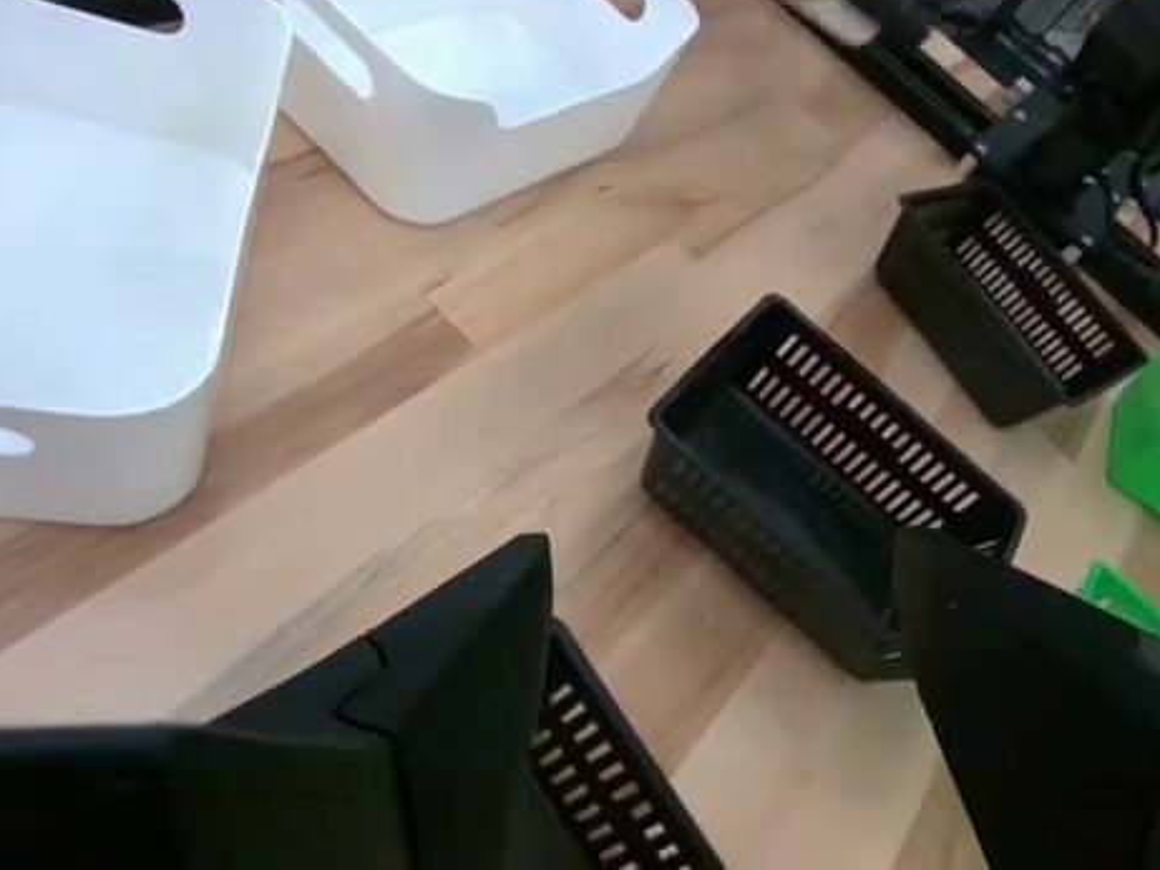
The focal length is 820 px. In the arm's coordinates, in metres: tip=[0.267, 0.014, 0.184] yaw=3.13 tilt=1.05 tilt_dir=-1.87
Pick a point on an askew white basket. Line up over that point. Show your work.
Askew white basket: pixel (54, 132)
Spot straight below the gripper: (404, 822)
Offset right in the image ≈ -0.186 m
Offset up in the image ≈ 0.244 m
Image right, in the arm's axes = (cos(yaw), sin(yaw)) = (cos(3.13), sin(3.13)) = (-1.000, 0.012)
Image up, in the arm's axes = (-sin(yaw), cos(yaw)) = (-0.012, -1.000)
Move = offset right · image right + offset up · image up = -0.186 · (-1.000, 0.012) + 0.244 · (-0.012, -1.000) = (0.183, -0.246) m
Target = tip + move = (0.267, 0.014) + (0.183, -0.246) = (0.450, -0.232) m
Distance to move = √(0.183² + (-0.246)²) = 0.307 m
Already lined up (within 0.02 m)? 0.307 ≥ 0.02, so no
